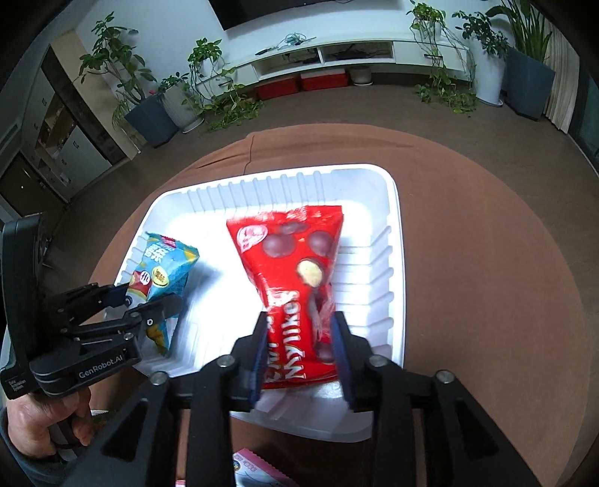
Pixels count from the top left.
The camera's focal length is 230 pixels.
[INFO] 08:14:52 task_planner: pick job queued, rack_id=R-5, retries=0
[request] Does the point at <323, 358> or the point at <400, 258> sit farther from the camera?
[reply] point at <400, 258>
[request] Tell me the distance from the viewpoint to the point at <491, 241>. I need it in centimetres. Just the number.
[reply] 14.2
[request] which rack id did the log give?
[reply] The rack id in the log is R-5.
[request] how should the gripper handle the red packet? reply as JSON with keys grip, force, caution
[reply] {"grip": "close the jaws on both sides of the packet", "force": "light", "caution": "soft packaging, squeezing hard could crush the contents or burst it"}
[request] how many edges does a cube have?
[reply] 12 edges
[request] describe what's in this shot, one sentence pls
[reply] A gripper reaches over a white plastic tray holding snack packets on a round brown table, with potted plants and a low white cabinet in the background.
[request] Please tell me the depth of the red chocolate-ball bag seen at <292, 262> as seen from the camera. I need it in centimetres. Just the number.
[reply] 12.1
